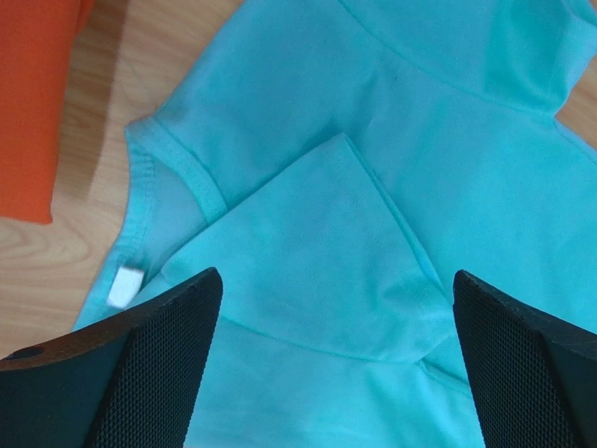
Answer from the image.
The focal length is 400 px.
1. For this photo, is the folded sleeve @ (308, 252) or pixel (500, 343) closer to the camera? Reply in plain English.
Of pixel (500, 343) and the folded sleeve @ (308, 252), the one nearer the lens is pixel (500, 343).
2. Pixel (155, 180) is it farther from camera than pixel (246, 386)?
no
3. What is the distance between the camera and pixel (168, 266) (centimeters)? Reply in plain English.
The camera sees pixel (168, 266) at a depth of 25.4 centimetres.
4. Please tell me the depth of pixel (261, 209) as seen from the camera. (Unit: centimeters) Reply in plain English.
In camera coordinates, pixel (261, 209) has a depth of 25.2 centimetres.
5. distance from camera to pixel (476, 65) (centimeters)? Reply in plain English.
The scene depth at pixel (476, 65) is 24.3 centimetres.
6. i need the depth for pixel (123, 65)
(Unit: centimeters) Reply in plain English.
The camera is separated from pixel (123, 65) by 22.2 centimetres.
